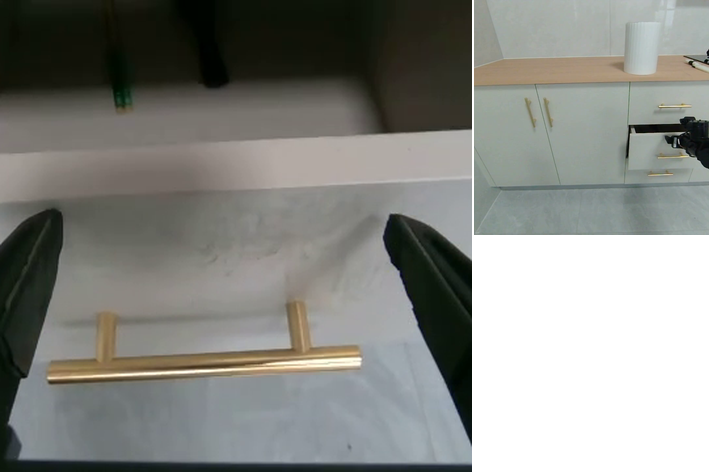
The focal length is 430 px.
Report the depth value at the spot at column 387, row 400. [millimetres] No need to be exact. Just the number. 583
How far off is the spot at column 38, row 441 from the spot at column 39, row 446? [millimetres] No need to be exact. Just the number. 7
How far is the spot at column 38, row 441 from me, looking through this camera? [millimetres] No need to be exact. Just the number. 560
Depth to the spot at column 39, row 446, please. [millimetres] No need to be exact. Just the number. 560
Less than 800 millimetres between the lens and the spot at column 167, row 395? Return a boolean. True
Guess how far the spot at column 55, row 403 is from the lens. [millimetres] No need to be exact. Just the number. 582
